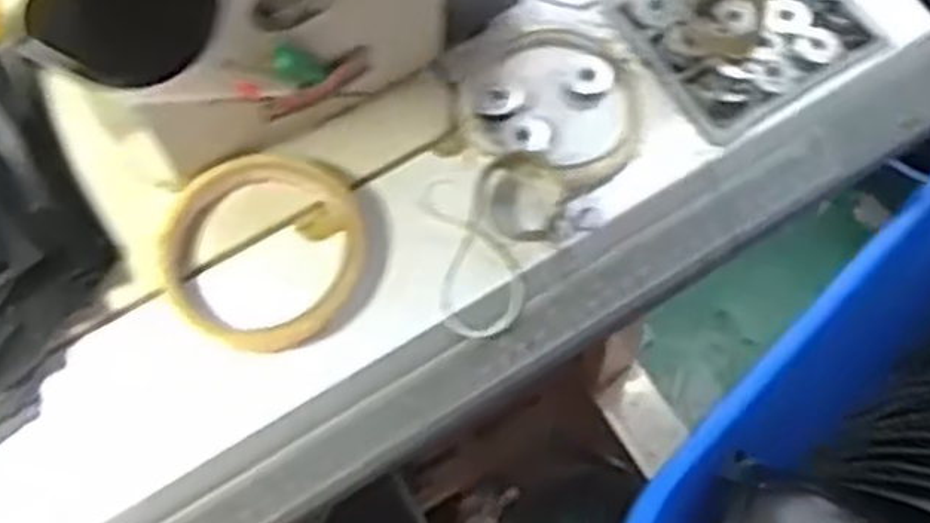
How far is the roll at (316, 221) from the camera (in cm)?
51.5
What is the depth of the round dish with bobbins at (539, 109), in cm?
55.9
